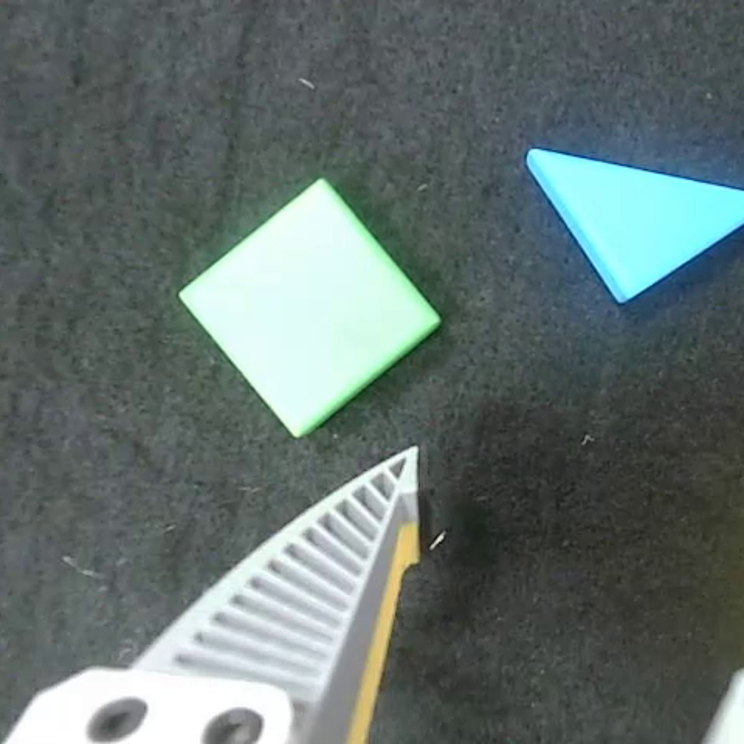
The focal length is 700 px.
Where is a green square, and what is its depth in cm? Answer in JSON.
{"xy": [310, 304], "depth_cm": 13.1}
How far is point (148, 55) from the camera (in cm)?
14.2
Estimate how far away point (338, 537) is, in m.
0.106
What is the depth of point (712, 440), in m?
0.141
